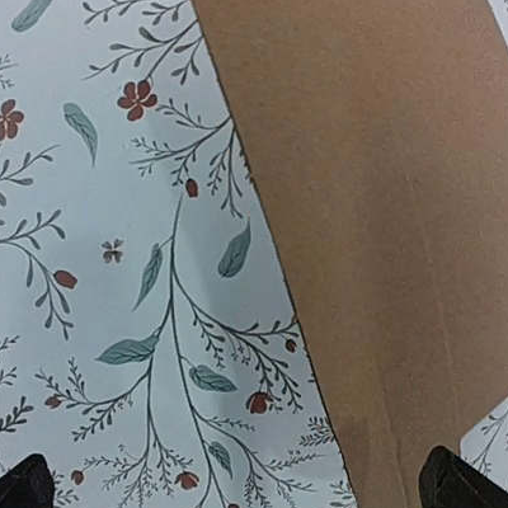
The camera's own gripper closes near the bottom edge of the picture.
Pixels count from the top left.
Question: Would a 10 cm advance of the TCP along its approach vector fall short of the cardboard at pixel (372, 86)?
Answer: Nope

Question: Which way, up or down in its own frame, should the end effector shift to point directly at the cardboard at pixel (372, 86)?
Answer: Up

